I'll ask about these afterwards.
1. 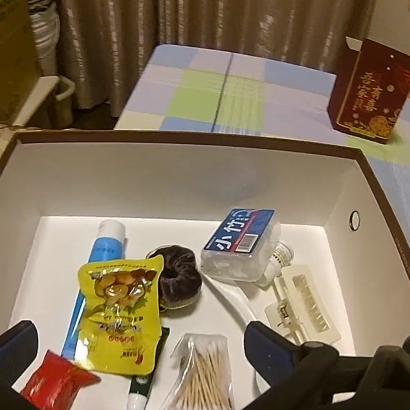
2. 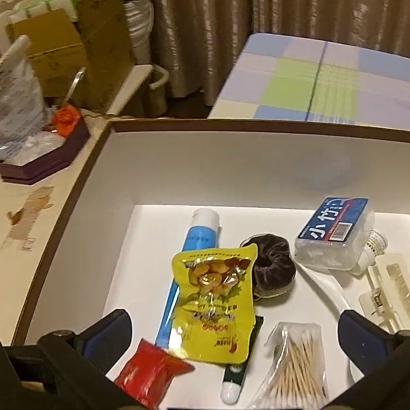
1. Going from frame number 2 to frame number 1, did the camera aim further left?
No.
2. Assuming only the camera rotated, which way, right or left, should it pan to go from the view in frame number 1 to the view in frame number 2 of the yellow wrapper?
Left.
